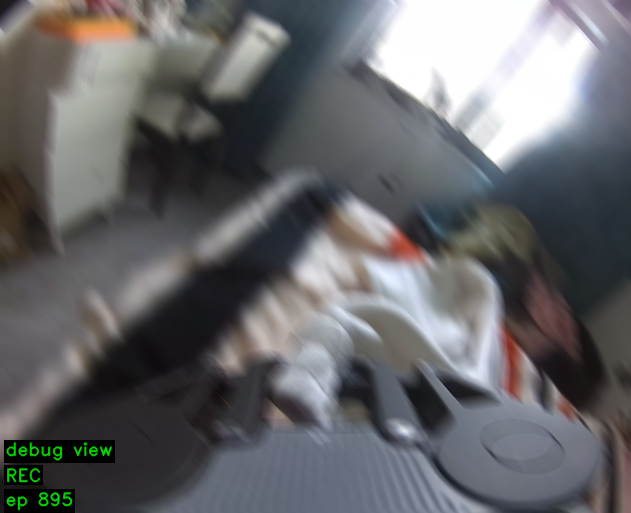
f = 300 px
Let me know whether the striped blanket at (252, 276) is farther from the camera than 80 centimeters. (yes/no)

No.

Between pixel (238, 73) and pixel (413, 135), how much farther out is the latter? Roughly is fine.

Around 47 centimeters.

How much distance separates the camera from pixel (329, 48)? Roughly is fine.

Around 137 centimeters.

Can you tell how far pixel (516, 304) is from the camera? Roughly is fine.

Around 126 centimeters.

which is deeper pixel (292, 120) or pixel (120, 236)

Pixel (292, 120).

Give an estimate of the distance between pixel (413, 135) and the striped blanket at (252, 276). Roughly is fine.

Around 151 centimeters.

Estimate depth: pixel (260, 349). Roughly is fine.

Around 30 centimeters.

